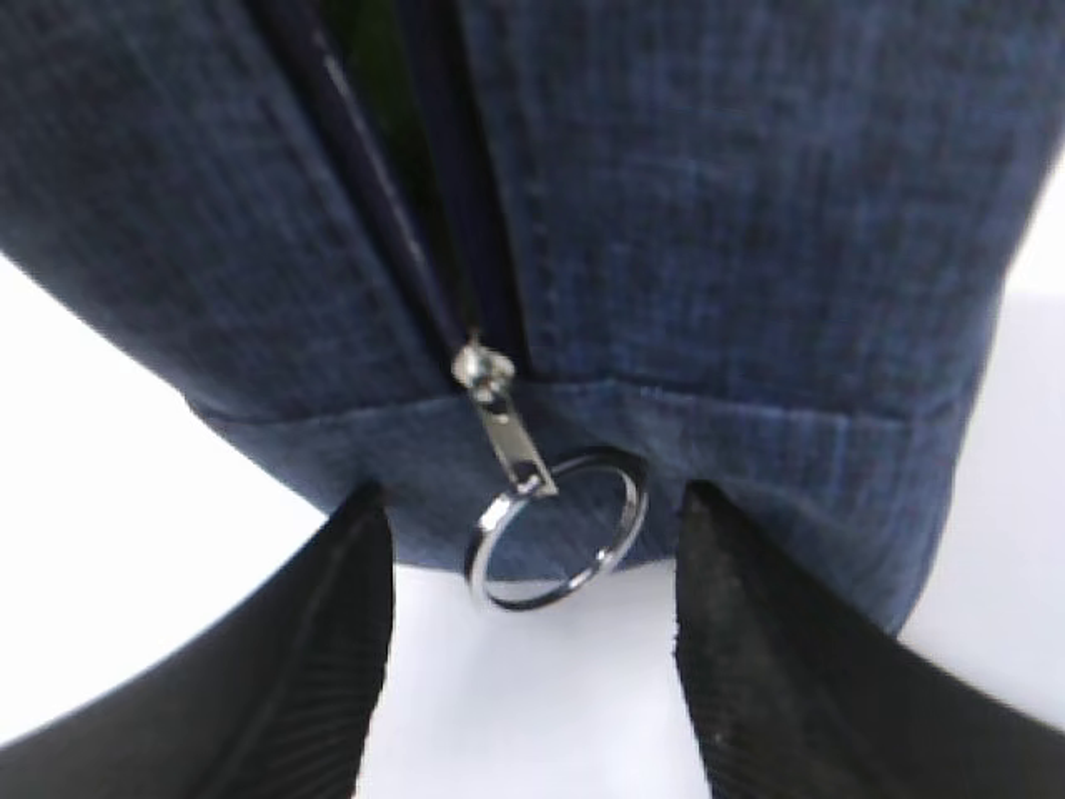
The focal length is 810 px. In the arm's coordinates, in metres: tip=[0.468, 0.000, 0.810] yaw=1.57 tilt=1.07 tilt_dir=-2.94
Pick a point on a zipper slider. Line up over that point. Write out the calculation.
Zipper slider: at (483, 370)
Where the gripper would land: (528, 540)
Gap right in the picture ~ 0.008 m (as if seen from straight overhead; perspective puts the point's pixel left of the landing spot)
Gap up in the picture ~ 0.004 m
Picture right, in the arm's axes = (cos(yaw), sin(yaw)) = (cos(1.57), sin(1.57)) = (0.001, 1.000)
Picture up, in the arm's axes = (-sin(yaw), cos(yaw)) = (-1.000, 0.001)
Move = gap right * picture right + gap up * picture up = 0.008 * (0.001, 1.000) + 0.004 * (-1.000, 0.001) = (-0.004, 0.008) m
Goal = tip + move = (0.468, 0.000) + (-0.004, 0.008) = (0.464, 0.008) m
Distance to move = sqrt((-0.004)**2 + 0.008**2) = 0.009 m
Lined up before moving (within 0.02 m)? 0.009 < 0.02, so yes
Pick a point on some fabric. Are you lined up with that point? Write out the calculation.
Fabric: at (767, 198)
Where the gripper would land: (528, 540)
Gap right in the picture ~ 0.041 m
Gap up in the picture ~ 0.002 m
Picture right, in the arm's axes = (cos(yaw), sin(yaw)) = (cos(1.57), sin(1.57)) = (0.001, 1.000)
Picture up, in the arm's axes = (-sin(yaw), cos(yaw)) = (-1.000, 0.001)
Move = gap right * picture right + gap up * picture up = 0.041 * (0.001, 1.000) + 0.002 * (-1.000, 0.001) = (-0.002, 0.041) m
Goal = tip + move = (0.468, 0.000) + (-0.002, 0.041) = (0.466, 0.041) m
Distance to move = sqrt((-0.002)**2 + 0.041**2) = 0.041 m
Lined up (within 0.02 m)? 0.041 >= 0.02, so no
